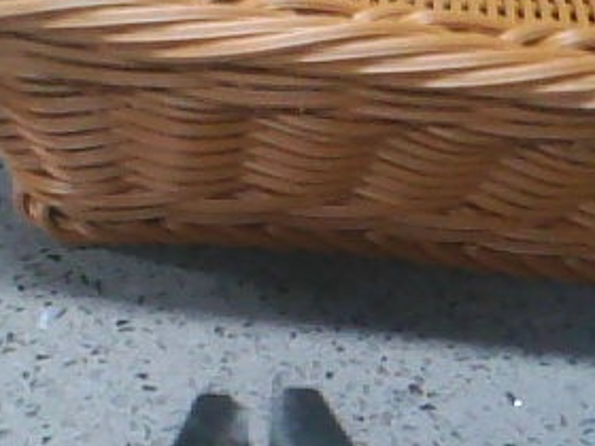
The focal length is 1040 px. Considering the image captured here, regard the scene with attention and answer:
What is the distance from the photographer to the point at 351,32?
0.493 feet

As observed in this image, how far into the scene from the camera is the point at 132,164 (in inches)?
7.09

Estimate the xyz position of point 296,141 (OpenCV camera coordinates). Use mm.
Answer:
(0, -13, 170)

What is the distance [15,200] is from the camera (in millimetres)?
208

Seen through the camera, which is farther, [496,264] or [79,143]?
[496,264]

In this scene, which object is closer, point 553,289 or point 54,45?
point 54,45

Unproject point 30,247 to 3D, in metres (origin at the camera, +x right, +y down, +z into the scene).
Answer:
(-0.052, 0.005, 0.203)

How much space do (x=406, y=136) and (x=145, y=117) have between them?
0.042 m

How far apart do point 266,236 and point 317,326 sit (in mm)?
20

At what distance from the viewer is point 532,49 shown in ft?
0.503

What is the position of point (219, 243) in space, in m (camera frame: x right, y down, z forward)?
(-0.015, 0.004, 0.206)

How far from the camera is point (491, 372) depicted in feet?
0.635

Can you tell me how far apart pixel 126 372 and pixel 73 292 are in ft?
0.076

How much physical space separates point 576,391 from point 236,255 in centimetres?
6.9

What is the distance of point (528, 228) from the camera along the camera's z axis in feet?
0.636

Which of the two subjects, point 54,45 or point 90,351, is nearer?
point 54,45

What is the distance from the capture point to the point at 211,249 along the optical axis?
21.1 cm

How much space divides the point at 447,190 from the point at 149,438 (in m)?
0.066

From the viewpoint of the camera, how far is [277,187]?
185mm

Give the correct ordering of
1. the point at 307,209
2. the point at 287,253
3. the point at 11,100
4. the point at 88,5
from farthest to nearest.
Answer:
1. the point at 287,253
2. the point at 307,209
3. the point at 11,100
4. the point at 88,5

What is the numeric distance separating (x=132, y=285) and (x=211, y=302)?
15mm

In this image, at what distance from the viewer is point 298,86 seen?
6.12 inches

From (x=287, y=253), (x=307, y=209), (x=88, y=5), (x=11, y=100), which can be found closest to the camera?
(x=88, y=5)
